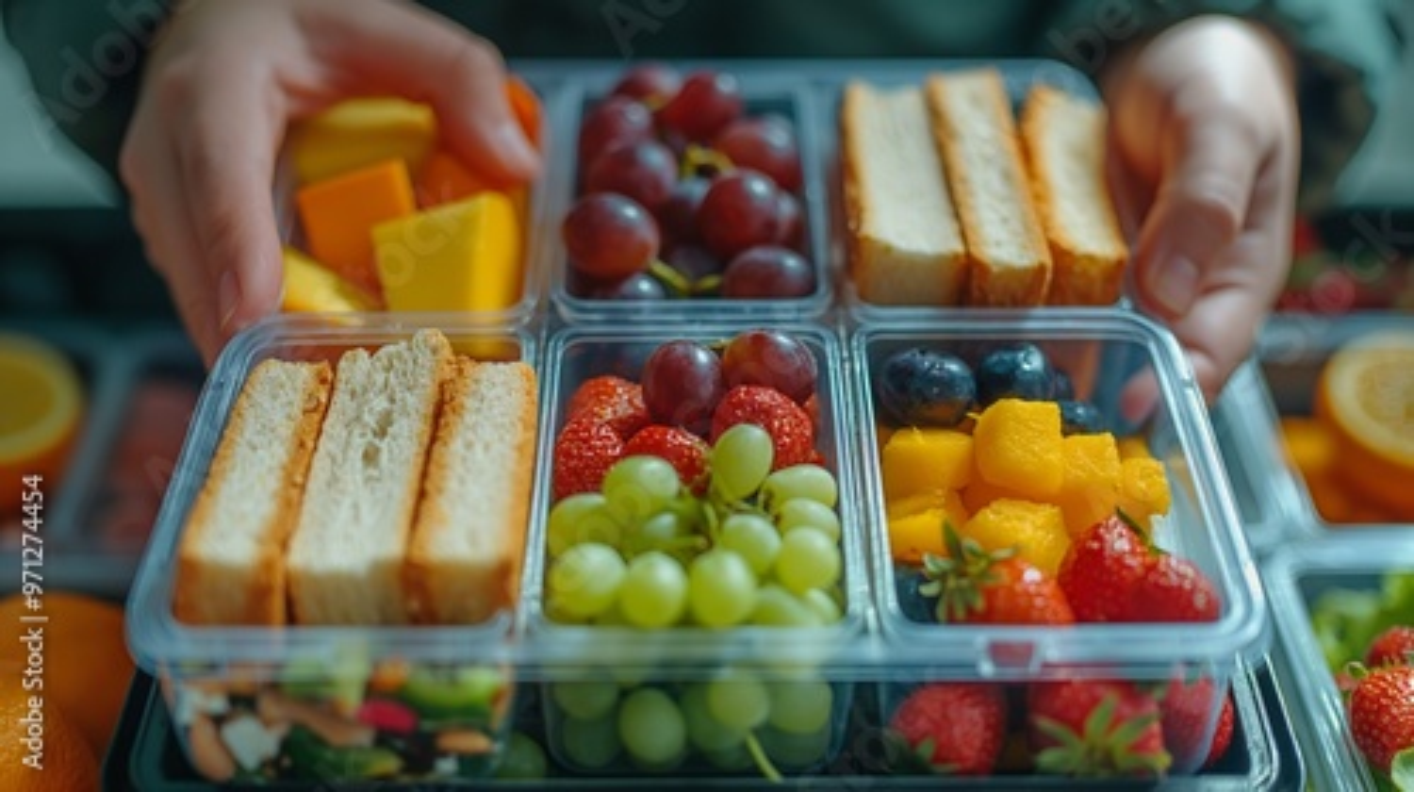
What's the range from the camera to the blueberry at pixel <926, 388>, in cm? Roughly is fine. 58 centimeters
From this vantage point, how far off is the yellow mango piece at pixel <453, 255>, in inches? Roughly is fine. 25 inches
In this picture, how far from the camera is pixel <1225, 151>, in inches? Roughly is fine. 26 inches
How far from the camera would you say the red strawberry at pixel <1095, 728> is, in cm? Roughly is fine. 51 centimeters
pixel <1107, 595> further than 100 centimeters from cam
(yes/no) no
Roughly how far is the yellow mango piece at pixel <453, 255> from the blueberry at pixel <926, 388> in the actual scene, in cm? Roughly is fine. 14 centimeters
